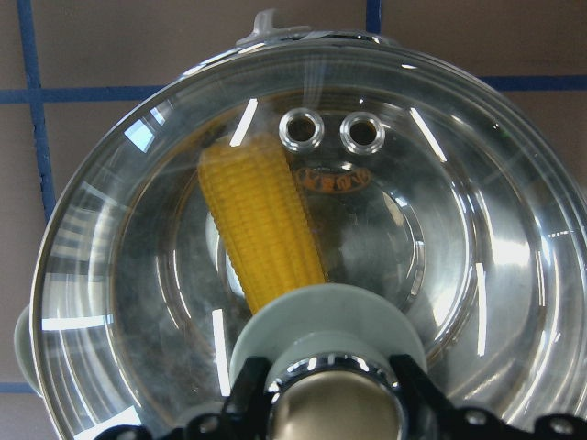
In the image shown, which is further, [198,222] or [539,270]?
[198,222]

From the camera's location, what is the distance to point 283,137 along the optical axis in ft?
0.714

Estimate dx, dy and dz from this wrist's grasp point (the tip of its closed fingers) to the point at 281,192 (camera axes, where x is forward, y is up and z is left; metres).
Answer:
(0.061, 0.073, 0.020)

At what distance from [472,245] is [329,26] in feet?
0.557

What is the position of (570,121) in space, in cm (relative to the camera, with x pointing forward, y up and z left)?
(29.2, 6.6, -18.8)

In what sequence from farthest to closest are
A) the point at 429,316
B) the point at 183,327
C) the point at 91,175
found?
the point at 429,316
the point at 183,327
the point at 91,175

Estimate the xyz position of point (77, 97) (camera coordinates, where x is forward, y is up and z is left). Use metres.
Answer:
(0.300, 0.085, 0.157)

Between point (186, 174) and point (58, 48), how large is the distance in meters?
0.174

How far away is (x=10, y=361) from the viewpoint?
1.148ft

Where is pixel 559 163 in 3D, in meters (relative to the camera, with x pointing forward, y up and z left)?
(0.173, 0.022, -0.107)

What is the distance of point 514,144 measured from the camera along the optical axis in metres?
0.181

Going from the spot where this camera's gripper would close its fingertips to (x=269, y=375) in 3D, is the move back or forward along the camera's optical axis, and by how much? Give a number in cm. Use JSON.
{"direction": "back", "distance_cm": 2.4}

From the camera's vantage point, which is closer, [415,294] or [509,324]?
[509,324]

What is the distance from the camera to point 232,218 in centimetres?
22.1

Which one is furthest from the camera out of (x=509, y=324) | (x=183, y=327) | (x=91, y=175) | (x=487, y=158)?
(x=183, y=327)

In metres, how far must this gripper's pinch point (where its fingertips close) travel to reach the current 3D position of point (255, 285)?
0.081

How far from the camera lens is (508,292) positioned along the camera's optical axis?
224mm

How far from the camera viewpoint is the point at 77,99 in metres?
0.300

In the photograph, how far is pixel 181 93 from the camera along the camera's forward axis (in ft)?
0.554

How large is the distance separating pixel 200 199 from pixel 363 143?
93 mm

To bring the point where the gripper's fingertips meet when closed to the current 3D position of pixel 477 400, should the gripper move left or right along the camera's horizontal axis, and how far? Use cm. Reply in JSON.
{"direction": "right", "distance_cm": 8.0}

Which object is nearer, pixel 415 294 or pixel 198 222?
pixel 198 222

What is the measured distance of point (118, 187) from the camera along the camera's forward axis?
178 mm

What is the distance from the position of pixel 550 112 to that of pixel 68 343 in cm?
32.1

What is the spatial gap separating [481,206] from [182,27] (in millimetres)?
224

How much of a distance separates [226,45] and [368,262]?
0.575 ft

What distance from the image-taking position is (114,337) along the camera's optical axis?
0.202 meters
